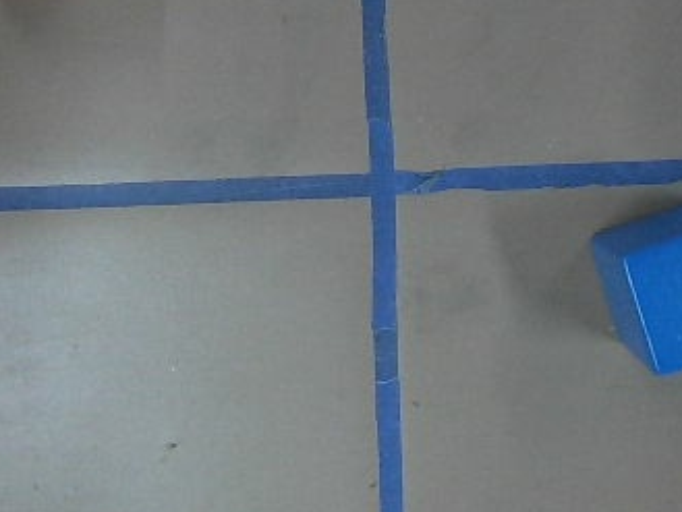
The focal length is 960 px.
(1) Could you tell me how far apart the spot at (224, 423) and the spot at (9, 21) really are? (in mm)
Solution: Roughly 189 millimeters.
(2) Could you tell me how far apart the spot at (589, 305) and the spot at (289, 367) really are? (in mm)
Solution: Roughly 129 millimeters.
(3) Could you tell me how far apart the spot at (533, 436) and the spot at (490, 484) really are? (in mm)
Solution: Roughly 28 millimeters.
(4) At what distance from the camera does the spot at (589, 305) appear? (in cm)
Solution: It's roughly 40.6 centimeters from the lens.
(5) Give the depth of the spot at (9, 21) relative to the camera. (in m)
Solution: 0.389 meters, roughly.
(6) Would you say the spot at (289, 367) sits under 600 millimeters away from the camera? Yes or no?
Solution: yes
